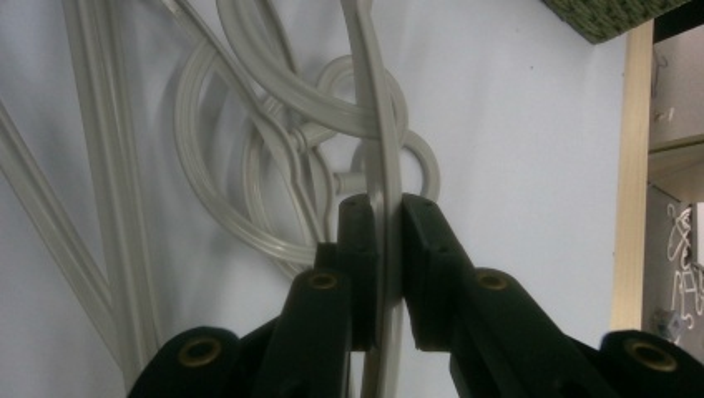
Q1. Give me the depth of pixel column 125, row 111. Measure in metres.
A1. About 0.165 metres.

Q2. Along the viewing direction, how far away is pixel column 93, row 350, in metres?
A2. About 0.155 metres.

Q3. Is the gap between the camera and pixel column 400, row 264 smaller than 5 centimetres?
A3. No.

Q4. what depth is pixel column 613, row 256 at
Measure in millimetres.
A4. About 339 millimetres.

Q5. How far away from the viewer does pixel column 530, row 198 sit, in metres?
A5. About 0.292 metres.

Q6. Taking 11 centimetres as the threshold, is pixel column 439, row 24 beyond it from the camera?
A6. Yes.

